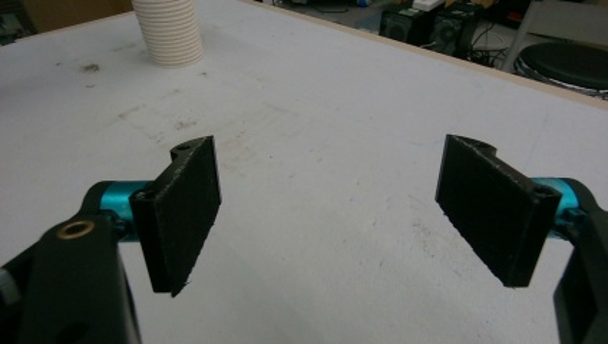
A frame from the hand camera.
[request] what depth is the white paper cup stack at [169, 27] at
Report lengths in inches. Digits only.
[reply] 15.4
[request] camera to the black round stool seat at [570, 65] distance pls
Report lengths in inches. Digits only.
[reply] 36.4
